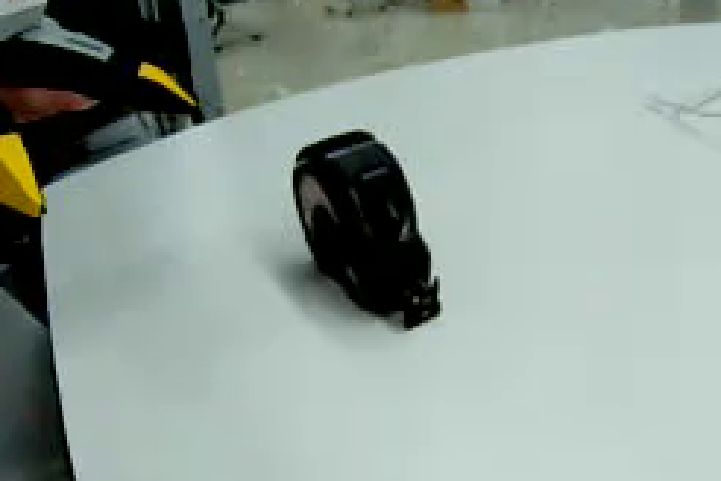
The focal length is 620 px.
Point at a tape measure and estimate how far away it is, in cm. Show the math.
Location: (359, 212)
Opposite edges: (333, 139), (388, 312)
Size in the image = √((388 − 333)² + (312 − 139)²) = 182 px
Real size ≈ 9.8 cm
Distance from the camera = focal length × real size / size in the image = 620 × 9.8 / 182 = 33.4 cm
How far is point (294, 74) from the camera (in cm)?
281.1
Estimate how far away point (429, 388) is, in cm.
28.2
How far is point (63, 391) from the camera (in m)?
0.297
